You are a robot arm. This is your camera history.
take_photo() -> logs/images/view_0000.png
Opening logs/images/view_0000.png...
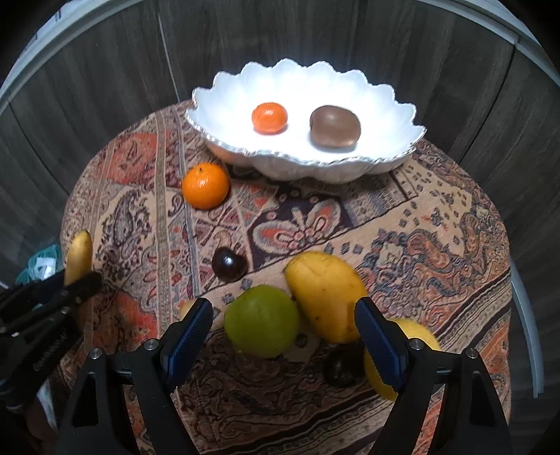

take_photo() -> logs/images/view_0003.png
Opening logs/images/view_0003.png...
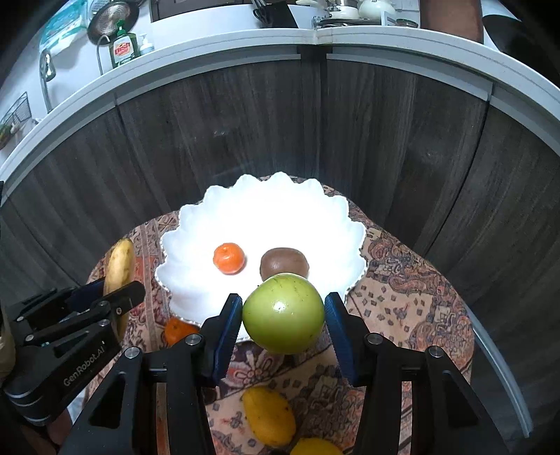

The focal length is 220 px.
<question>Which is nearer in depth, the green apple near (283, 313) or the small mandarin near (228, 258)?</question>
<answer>the green apple</answer>
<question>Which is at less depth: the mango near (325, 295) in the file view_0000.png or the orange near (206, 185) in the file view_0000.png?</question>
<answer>the mango</answer>
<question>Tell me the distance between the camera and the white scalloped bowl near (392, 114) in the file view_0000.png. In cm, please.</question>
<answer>~23.3 centimeters</answer>
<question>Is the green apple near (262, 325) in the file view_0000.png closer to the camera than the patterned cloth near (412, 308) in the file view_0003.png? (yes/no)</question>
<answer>yes</answer>
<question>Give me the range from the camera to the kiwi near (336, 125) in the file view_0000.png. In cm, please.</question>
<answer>~20.8 centimeters</answer>
